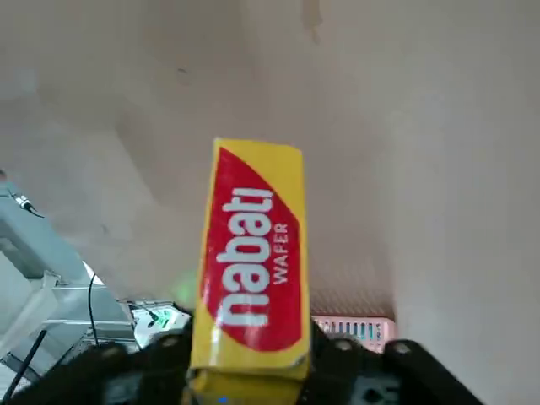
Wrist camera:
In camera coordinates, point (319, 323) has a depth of 76.3 cm.
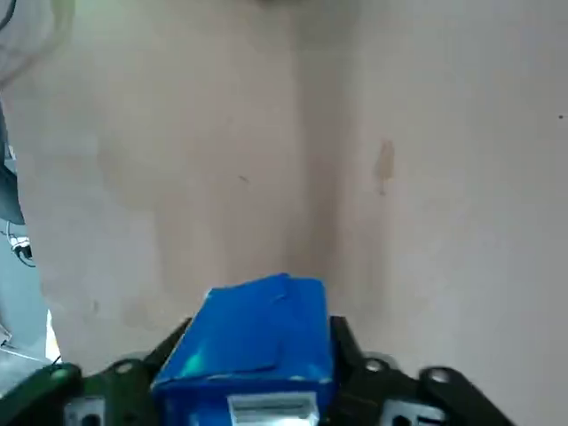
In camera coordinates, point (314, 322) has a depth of 13.0 cm.
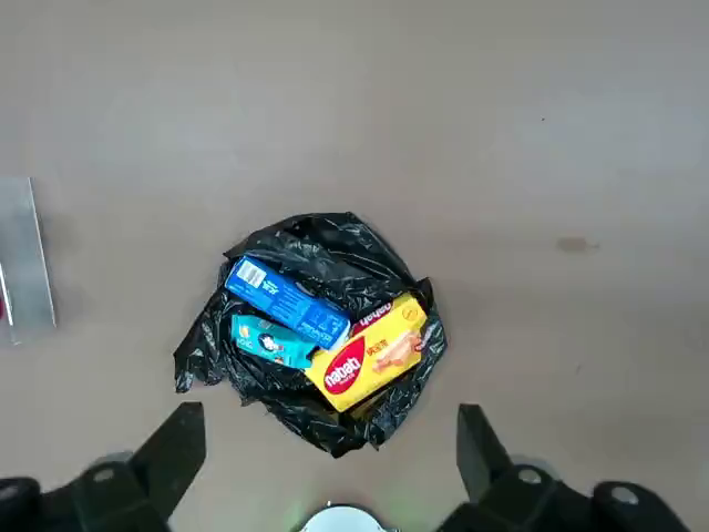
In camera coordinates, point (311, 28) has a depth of 58.5 cm.
